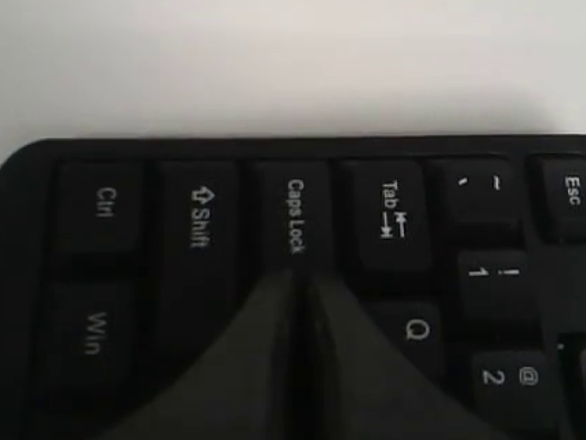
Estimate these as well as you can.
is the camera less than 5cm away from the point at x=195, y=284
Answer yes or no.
no
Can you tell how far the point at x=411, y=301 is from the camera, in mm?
129mm from the camera.
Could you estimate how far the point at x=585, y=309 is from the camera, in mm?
Maybe 134mm.
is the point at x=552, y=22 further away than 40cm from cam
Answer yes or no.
no
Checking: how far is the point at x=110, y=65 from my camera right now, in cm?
Somewhere near 16.1cm.
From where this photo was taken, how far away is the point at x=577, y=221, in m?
0.137m.
